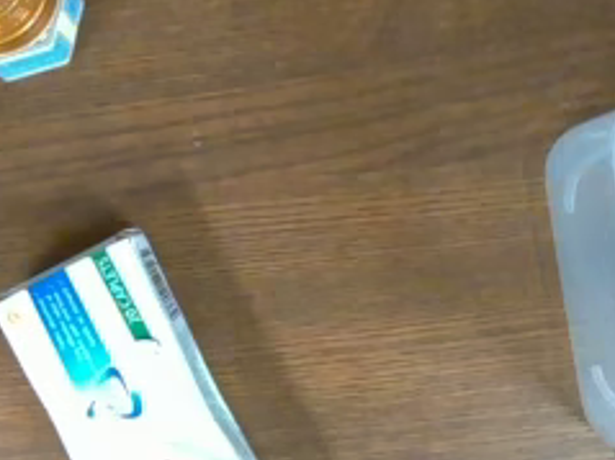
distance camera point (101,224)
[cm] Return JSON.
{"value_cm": 28.7}
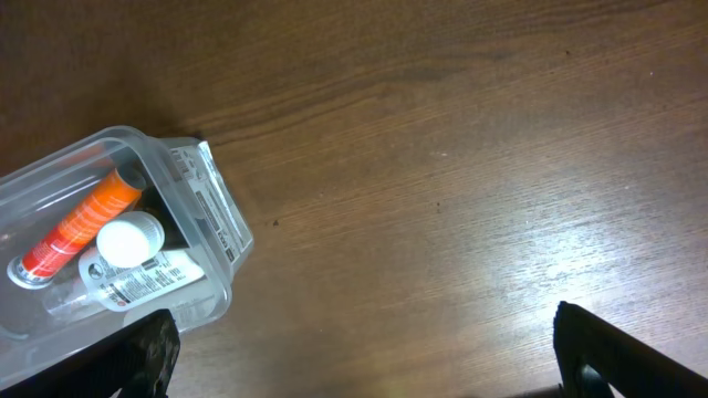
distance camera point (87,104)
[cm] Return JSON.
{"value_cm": 30.0}
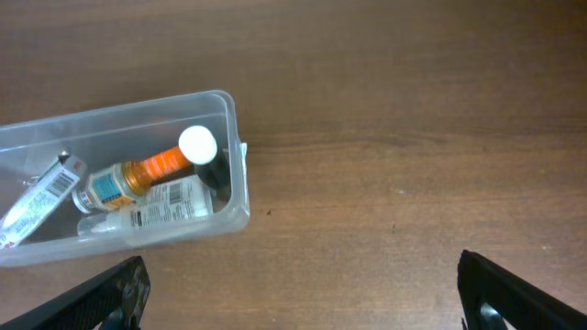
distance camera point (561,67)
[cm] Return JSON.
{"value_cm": 39.4}
